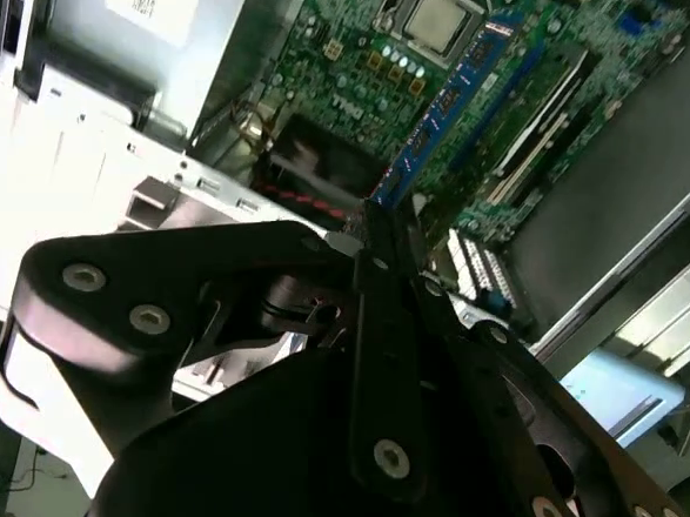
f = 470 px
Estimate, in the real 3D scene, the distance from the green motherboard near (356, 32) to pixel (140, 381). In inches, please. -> 12.9 inches.
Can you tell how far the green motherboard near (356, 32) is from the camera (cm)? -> 34.0 centimetres.
